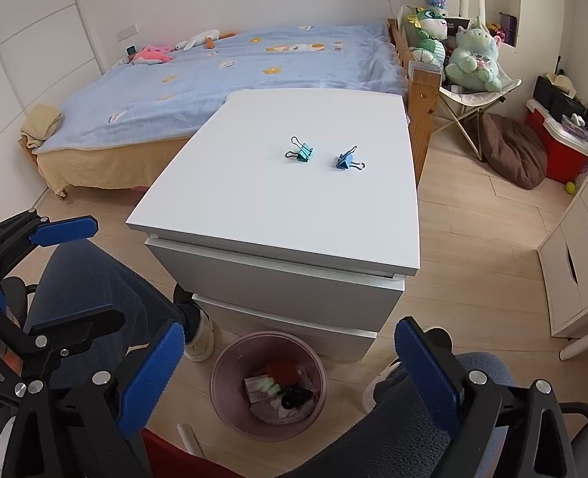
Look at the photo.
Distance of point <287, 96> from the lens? Approximately 46.6 cm
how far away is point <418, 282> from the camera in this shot Approximately 72.5 cm
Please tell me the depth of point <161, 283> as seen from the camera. Approximately 82.5 cm
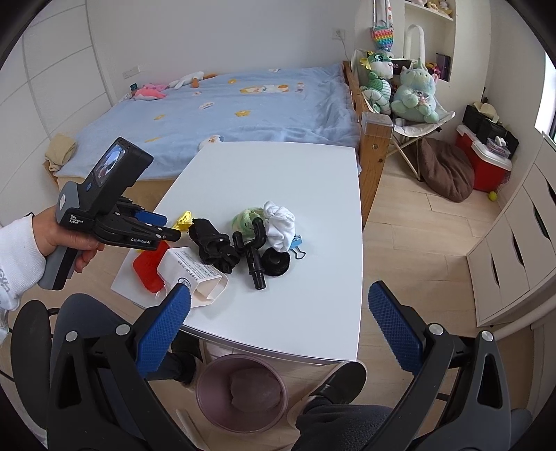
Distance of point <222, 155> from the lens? Approximately 42.7 cm
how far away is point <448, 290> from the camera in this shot Approximately 63.2 cm
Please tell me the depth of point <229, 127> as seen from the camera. Approximately 65.8 cm
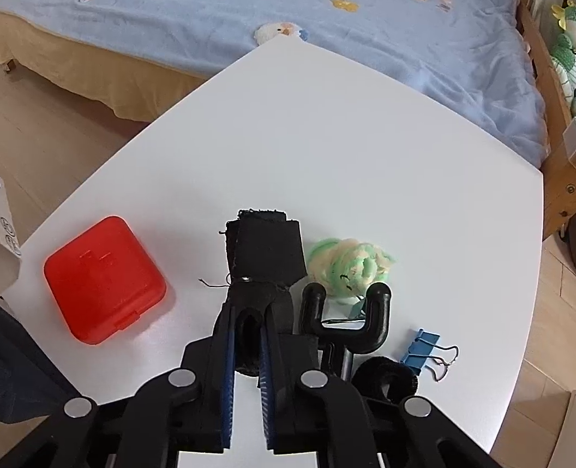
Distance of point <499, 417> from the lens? Approximately 16.7 cm
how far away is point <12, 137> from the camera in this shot Approximately 84.1 cm
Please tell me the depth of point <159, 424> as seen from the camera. Approximately 5.9 cm
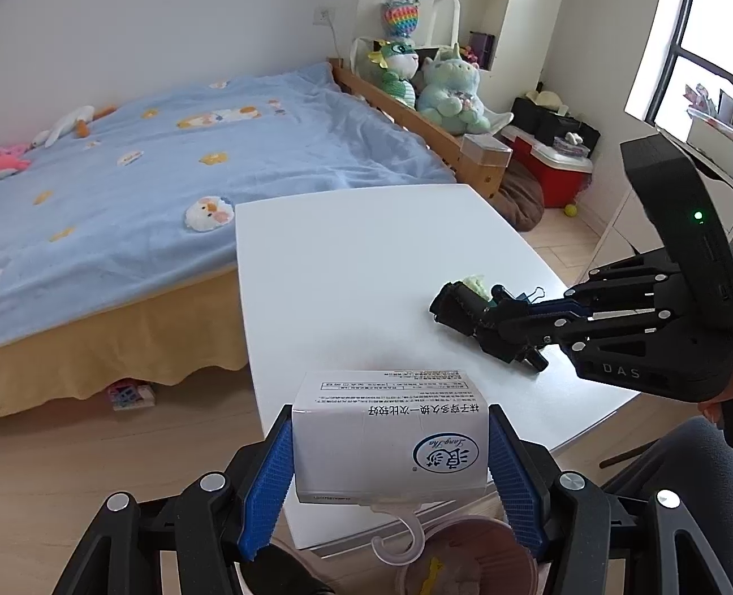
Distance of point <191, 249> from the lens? Approximately 46.9 cm
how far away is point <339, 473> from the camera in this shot Approximately 10.2 cm
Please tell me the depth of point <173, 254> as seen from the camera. Approximately 46.1 cm
